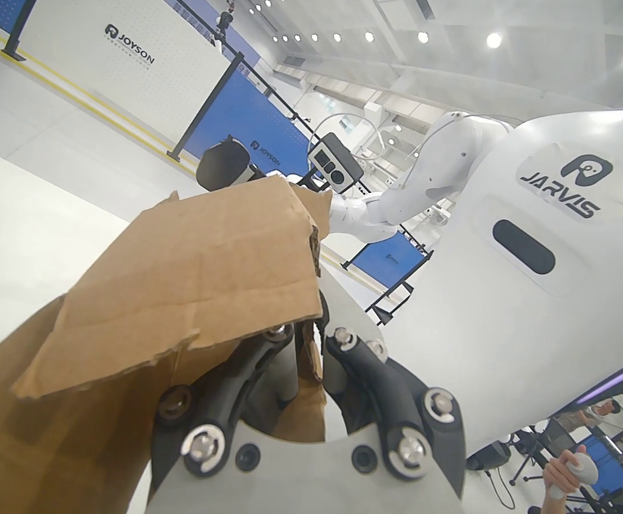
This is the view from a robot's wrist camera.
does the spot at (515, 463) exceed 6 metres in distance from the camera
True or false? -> False.
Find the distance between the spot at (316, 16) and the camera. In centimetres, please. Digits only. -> 541.2
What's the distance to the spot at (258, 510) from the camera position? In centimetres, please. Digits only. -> 4.8
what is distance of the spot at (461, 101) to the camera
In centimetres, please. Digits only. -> 484.7
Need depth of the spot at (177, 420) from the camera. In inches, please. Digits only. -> 2.5
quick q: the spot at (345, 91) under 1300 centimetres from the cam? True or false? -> True.
